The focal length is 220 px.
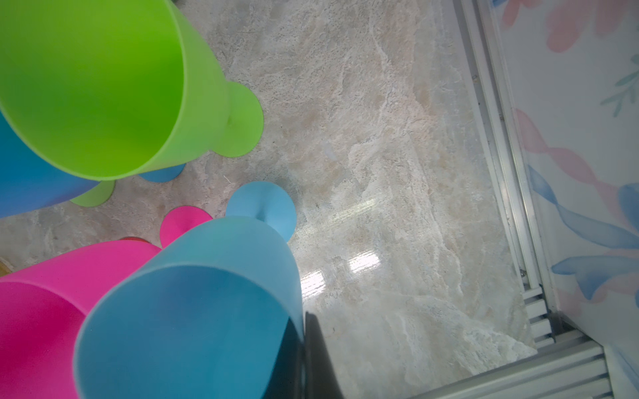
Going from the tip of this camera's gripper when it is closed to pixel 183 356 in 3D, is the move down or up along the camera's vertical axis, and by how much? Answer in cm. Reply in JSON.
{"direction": "down", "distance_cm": 2.2}

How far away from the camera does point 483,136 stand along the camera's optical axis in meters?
0.247

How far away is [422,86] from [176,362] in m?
0.295

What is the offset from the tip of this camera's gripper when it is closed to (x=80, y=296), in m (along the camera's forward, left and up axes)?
(0.017, 0.110, 0.005)

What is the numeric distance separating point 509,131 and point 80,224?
550 millimetres

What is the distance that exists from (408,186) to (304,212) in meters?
0.125

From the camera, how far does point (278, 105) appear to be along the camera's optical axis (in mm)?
246

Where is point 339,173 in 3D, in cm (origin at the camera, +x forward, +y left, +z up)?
(25.7, -4.2, 2.8)

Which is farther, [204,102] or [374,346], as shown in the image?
[374,346]

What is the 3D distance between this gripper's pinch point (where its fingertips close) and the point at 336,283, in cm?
20.0

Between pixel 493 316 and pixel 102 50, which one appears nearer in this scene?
pixel 102 50

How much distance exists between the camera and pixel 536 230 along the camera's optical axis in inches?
11.61

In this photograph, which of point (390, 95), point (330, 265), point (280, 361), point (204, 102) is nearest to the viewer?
point (280, 361)

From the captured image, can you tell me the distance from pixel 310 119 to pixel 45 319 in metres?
0.260

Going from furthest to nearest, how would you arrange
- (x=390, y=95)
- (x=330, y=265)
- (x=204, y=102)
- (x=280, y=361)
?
(x=330, y=265) → (x=390, y=95) → (x=204, y=102) → (x=280, y=361)

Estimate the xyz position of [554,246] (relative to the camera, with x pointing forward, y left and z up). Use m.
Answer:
(0.296, -0.335, -0.059)

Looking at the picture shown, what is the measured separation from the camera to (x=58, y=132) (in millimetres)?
105

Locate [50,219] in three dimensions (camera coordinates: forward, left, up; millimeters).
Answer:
(278, 313, -23)

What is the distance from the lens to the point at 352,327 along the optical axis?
0.962 ft

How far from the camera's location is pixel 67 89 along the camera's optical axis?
11.2cm

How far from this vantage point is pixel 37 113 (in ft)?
0.330

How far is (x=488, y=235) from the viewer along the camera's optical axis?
0.265 metres

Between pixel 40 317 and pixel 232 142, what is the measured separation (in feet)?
0.638

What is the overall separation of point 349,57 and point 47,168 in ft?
0.826

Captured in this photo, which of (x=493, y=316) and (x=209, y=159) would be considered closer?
(x=209, y=159)

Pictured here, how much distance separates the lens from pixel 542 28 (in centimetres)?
22.4

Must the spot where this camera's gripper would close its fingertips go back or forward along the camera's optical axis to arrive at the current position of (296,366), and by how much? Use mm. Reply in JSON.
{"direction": "back", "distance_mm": 29}
